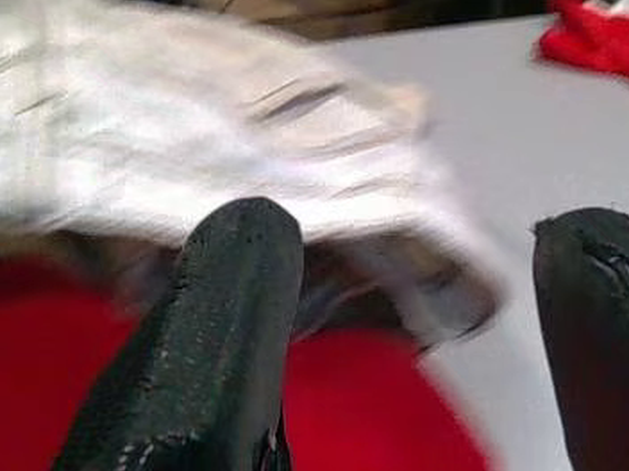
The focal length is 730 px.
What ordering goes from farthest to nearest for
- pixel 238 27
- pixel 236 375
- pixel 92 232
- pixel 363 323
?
pixel 238 27
pixel 363 323
pixel 92 232
pixel 236 375

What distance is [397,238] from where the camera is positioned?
24.2cm

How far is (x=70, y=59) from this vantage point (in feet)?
0.85

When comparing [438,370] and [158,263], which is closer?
[158,263]

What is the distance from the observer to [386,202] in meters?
0.25

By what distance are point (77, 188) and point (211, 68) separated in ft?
0.39

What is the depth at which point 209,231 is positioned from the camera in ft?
0.30

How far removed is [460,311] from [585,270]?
0.19 m

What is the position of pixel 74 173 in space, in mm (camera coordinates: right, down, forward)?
(-70, -18, 218)

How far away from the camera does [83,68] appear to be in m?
0.26

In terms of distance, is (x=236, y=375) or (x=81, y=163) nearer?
(x=236, y=375)

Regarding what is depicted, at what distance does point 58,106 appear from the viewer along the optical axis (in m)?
0.24

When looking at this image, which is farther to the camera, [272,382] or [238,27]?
[238,27]

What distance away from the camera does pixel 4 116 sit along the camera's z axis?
22.6 centimetres

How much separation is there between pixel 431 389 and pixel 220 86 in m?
0.15

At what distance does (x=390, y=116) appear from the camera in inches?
12.41

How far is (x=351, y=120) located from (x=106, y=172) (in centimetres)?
11.7

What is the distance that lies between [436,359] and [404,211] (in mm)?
106

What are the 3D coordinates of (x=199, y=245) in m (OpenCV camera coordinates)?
(-0.013, 0.001, 0.087)

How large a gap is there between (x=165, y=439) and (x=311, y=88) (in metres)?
0.27

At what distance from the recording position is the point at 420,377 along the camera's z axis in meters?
0.27

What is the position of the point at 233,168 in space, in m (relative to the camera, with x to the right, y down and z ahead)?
(-0.028, -0.023, 0.252)

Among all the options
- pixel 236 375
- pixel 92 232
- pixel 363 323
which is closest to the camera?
pixel 236 375
